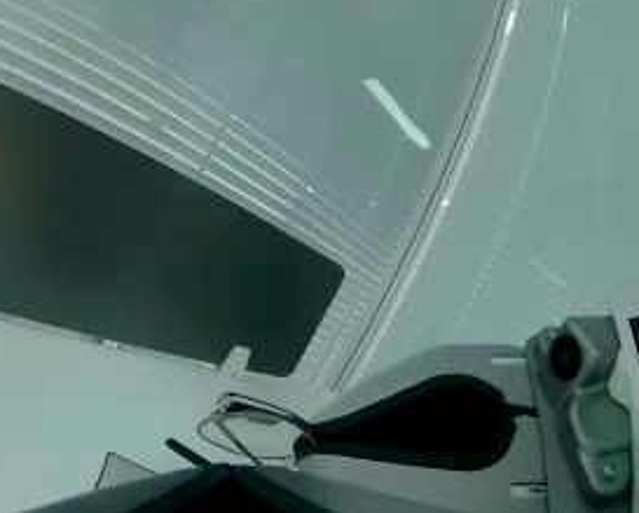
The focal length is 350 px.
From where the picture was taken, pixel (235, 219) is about 51.4 cm away.
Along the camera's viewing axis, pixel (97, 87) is 34.9 cm out.
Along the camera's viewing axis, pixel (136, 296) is 43.5 cm out.
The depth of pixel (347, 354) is 80.4 cm.
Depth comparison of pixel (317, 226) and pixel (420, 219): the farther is pixel (420, 219).
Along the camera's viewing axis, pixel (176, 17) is 39.2 cm out.
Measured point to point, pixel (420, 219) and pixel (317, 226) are 31.0 cm apart.
